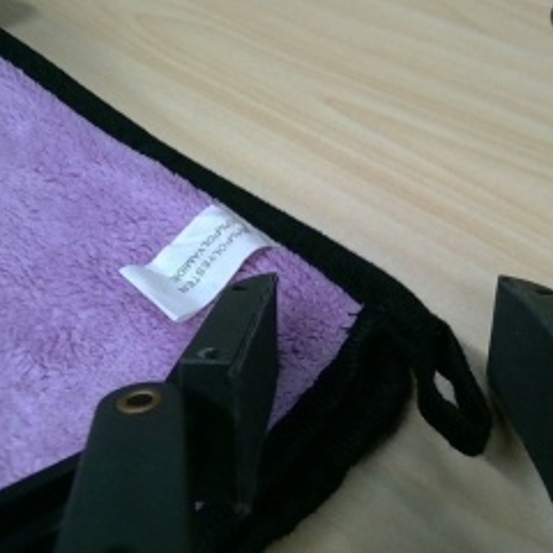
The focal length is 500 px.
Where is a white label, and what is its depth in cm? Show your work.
Location: (197, 263)
Edges: (150, 298), (241, 217)
Size in pixels = sqrt((241 - 150)^2 + (298 - 217)^2) = 122 px
Physical size ≈ 2.9 cm
Depth = focal length * physical size / size in pixels = 500 * 2.9 / 122 = 11.9 cm
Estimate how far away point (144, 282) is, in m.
0.115
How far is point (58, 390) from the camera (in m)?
0.107
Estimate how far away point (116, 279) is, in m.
0.120
